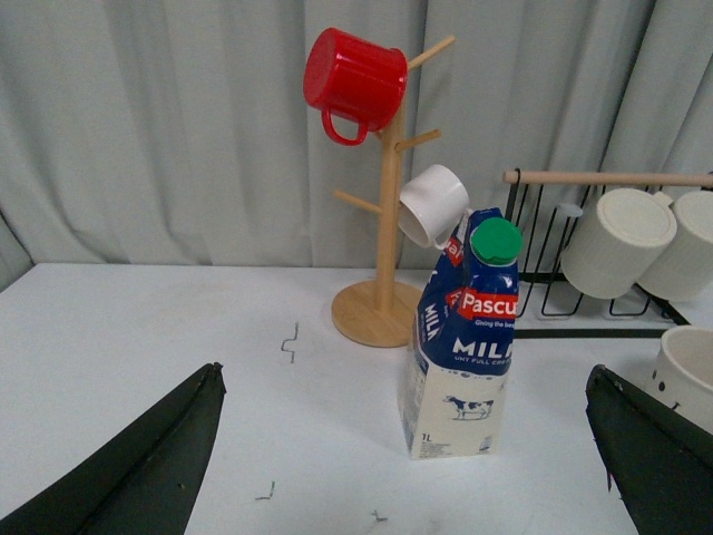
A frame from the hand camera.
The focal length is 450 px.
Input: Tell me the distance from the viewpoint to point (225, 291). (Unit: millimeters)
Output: Its depth is about 589 mm.
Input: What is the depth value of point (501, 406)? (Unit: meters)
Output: I'd estimate 0.337 m.
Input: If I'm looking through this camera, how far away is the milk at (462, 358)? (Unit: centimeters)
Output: 29.8 cm, roughly.
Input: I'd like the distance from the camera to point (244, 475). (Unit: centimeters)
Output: I'd estimate 35.7 cm.
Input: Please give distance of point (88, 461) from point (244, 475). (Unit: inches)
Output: Close to 12.6 in.
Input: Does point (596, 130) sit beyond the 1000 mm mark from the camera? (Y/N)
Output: N
